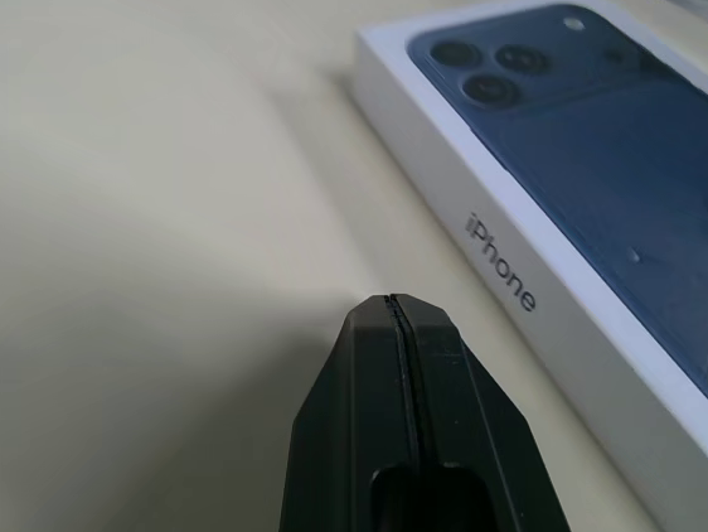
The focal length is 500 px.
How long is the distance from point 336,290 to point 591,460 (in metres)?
0.06

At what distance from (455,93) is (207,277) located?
3.13 inches

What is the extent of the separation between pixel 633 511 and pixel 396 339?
0.07 metres

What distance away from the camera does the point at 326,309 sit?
0.362ft

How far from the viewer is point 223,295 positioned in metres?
0.11

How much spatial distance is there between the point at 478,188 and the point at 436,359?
0.196ft

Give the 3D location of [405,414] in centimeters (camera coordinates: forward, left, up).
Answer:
(6.2, -0.6, -1.9)

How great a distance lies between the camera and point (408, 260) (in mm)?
123

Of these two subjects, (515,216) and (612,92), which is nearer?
(515,216)

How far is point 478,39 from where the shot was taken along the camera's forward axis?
0.14 meters

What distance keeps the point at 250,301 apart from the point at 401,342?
44 mm

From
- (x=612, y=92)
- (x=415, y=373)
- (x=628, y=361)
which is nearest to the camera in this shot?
(x=415, y=373)

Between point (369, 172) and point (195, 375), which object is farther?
point (369, 172)

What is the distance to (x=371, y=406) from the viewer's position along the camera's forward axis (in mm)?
62

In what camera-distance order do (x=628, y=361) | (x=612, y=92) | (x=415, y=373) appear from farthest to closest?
1. (x=612, y=92)
2. (x=628, y=361)
3. (x=415, y=373)

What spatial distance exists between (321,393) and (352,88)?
0.12 metres

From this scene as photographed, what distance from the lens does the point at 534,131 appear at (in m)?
0.12

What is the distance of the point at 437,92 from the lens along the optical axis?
0.13m

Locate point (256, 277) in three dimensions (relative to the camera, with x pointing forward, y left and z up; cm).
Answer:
(11.0, 2.2, -0.3)

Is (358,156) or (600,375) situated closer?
(600,375)

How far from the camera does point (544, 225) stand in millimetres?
108

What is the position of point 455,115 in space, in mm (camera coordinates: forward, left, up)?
(127, -26, 38)

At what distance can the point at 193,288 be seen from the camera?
0.10 meters
